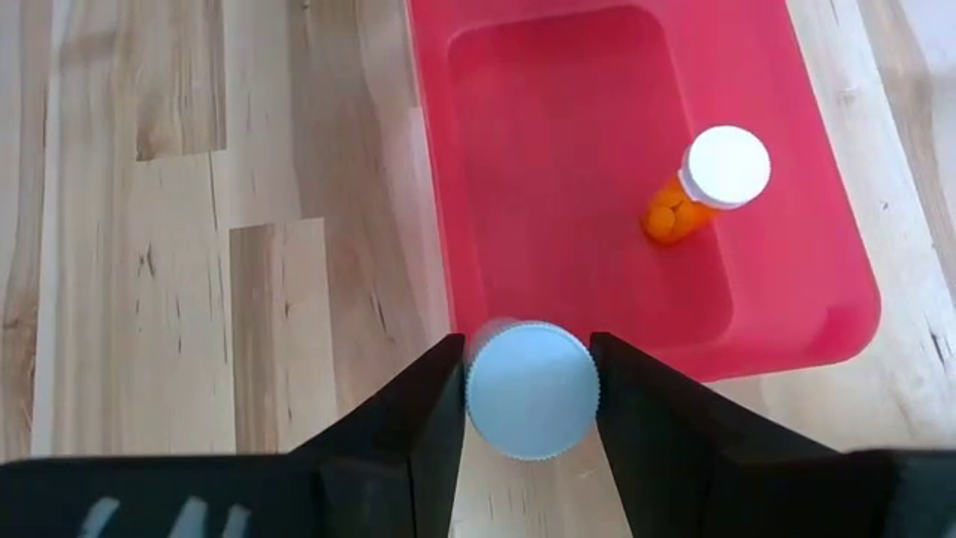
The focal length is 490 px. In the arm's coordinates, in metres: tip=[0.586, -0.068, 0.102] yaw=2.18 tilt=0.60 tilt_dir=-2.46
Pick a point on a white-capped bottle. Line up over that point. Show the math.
White-capped bottle: pixel (534, 387)
Going straight down, the gripper lands at: (535, 352)
Gap right in the image ~ -0.002 m
Gap up in the image ~ -0.007 m
Image right, in the arm's axes = (cos(yaw), sin(yaw)) = (cos(2.18), sin(2.18)) = (-0.572, 0.820)
Image up, in the arm's axes = (-sin(yaw), cos(yaw)) = (-0.820, -0.572)
Move = gap right * image right + gap up * image up = -0.002 * (-0.572, 0.820) + (-0.007) * (-0.820, -0.572) = (0.007, 0.002) m
Target = tip + move = (0.586, -0.068) + (0.007, 0.002) = (0.593, -0.066) m
Distance to move = sqrt(0.007**2 + 0.002**2) = 0.007 m
Already lined up (within 0.02 m)? 0.007 < 0.02, so yes
